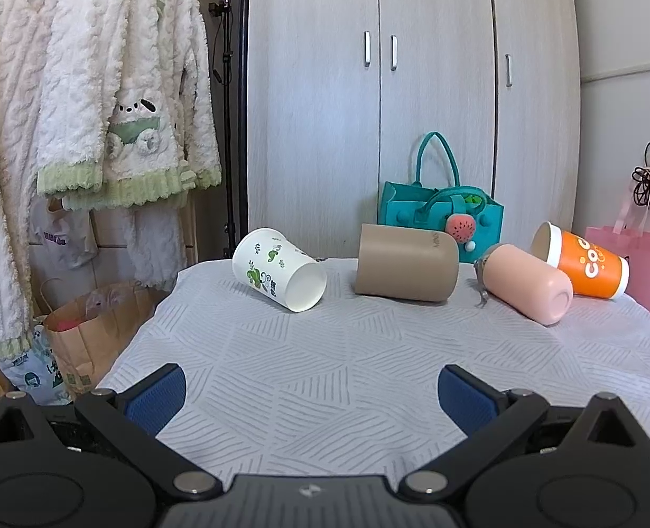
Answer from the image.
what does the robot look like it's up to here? It seems to be about to pick up or stand upright the cups lying on their sides.
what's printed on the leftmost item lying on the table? small green leafy plant designs
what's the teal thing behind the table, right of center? a handbag
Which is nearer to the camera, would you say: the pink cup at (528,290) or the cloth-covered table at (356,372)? The cloth-covered table.
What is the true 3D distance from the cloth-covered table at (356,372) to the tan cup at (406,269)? 140 mm.
